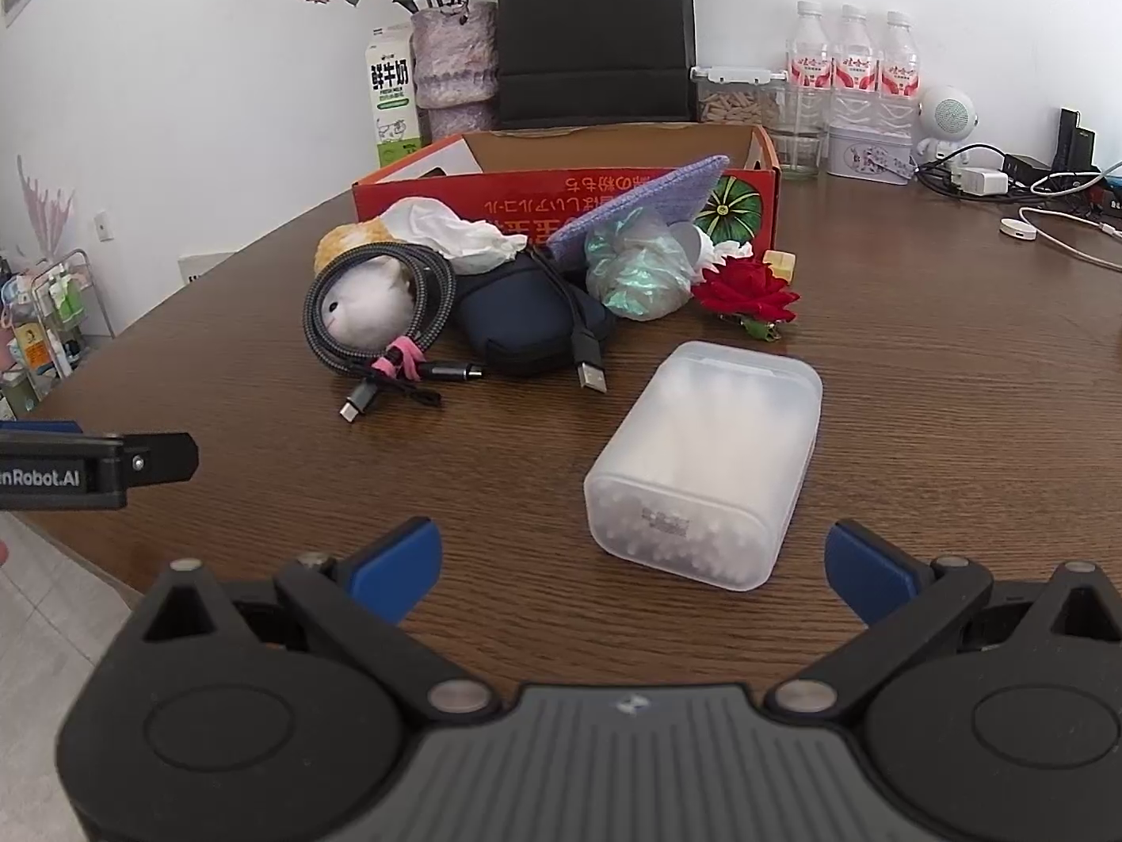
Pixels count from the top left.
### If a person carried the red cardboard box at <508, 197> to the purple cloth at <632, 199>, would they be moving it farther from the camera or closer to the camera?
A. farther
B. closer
B.

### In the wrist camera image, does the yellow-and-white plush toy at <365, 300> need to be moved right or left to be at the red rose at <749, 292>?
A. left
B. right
B.

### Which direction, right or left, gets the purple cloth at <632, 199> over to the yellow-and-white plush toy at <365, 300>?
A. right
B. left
B.

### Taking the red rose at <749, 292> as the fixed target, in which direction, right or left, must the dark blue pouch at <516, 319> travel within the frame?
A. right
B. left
A.

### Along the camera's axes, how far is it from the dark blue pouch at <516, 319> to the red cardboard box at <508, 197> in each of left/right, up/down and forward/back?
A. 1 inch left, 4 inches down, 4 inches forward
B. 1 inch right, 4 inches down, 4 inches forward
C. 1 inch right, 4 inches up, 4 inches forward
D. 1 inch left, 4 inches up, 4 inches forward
D.

